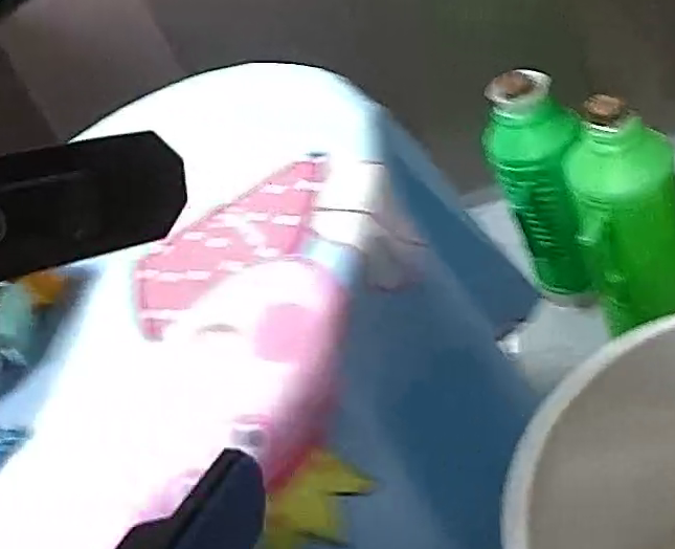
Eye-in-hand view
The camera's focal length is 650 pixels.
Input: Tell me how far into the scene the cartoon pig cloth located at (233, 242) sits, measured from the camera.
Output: The cartoon pig cloth located at (233, 242) sits about 0.326 m away.
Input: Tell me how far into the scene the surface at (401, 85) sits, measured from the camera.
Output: The surface at (401, 85) sits about 0.998 m away.
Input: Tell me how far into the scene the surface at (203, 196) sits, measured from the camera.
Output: The surface at (203, 196) sits about 0.383 m away.
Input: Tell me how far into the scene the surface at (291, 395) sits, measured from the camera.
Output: The surface at (291, 395) sits about 0.239 m away.
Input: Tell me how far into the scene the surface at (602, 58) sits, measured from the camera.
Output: The surface at (602, 58) sits about 0.922 m away.
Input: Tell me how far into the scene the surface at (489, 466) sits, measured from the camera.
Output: The surface at (489, 466) sits about 0.340 m away.
